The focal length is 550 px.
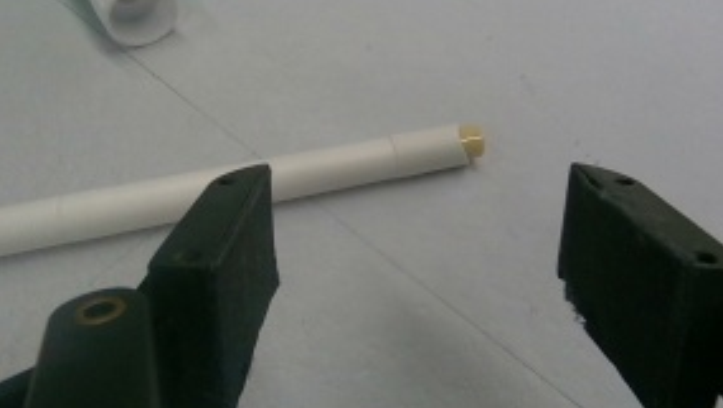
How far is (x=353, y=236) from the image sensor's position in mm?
156

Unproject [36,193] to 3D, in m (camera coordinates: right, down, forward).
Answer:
(-0.093, -0.003, 0.158)

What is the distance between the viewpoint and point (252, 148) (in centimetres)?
17.1

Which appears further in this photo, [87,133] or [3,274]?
[87,133]

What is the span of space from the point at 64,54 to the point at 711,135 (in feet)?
0.733

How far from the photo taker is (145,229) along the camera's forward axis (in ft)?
0.501

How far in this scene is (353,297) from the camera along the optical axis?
146mm

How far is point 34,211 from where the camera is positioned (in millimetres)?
142

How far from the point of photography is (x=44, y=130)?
17.1 centimetres

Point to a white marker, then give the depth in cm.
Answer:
(135,206), 14.6 cm

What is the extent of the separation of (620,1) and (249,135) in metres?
0.161

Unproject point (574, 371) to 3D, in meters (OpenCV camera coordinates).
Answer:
(0.053, 0.042, 0.139)

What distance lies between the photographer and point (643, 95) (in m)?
0.192

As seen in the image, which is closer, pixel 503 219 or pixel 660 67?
pixel 503 219

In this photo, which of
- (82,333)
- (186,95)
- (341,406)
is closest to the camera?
(82,333)

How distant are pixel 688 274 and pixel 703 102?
6.16 inches

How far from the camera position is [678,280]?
6.8 centimetres

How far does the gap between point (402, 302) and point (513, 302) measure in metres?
0.030
